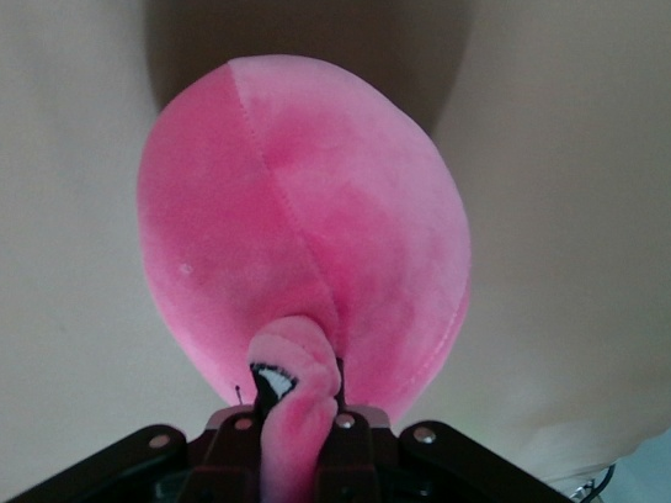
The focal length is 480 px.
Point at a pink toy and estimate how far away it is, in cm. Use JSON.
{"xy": [304, 226], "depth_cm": 15.7}
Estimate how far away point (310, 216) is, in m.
0.16
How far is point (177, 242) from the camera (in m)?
0.17
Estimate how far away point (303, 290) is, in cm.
15.2
